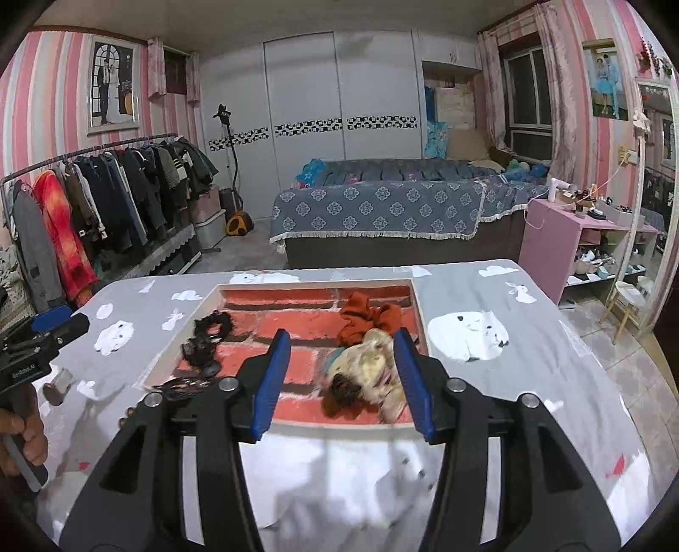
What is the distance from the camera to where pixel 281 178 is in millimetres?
3306

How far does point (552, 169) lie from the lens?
1588 mm

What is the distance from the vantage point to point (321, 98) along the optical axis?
2.82 metres

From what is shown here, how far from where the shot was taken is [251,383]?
0.08 metres

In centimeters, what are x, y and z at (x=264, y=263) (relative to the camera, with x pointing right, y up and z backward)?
(-67.7, 5.8, -230.6)

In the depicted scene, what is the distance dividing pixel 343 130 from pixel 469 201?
2.23m

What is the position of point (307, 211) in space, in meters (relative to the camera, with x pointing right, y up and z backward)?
(-0.180, 0.338, -1.479)

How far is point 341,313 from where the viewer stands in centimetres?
32.5

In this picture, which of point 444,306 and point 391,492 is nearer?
point 391,492

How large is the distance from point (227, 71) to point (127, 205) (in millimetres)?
2573

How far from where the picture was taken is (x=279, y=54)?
8.172 ft

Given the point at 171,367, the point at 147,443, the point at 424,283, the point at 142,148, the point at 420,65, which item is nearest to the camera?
the point at 147,443

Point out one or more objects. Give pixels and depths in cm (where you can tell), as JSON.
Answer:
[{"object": "orange scrunchie", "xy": [367, 319]}, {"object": "clothes rack", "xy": [106, 204]}, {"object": "tray", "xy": [421, 314], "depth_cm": 31.0}, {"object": "bed", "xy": [382, 212], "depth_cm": 147.6}]

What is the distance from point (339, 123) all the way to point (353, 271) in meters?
3.11

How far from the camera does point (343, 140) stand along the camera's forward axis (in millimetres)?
3083

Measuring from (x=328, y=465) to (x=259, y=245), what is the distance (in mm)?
2688

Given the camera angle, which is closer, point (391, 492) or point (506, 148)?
point (391, 492)

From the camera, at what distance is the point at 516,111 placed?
2.27 m
